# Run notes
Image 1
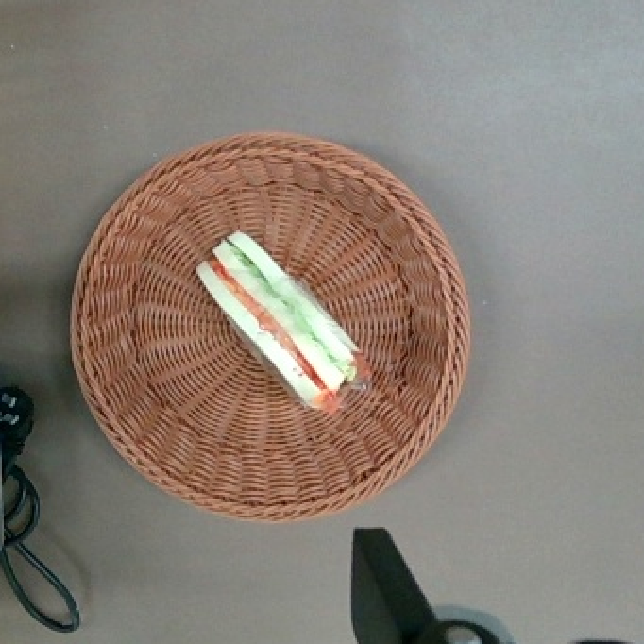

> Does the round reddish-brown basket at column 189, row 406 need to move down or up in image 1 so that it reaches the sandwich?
up
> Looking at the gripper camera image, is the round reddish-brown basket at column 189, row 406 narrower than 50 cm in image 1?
Yep
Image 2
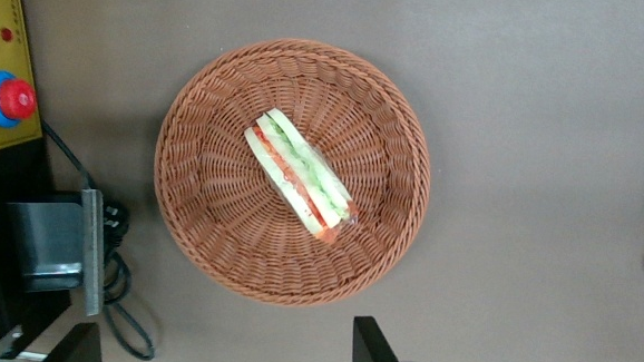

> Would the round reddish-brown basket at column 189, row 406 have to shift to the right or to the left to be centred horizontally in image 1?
right
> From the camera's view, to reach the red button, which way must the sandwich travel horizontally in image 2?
left
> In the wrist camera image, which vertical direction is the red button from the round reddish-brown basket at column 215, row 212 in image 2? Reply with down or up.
up
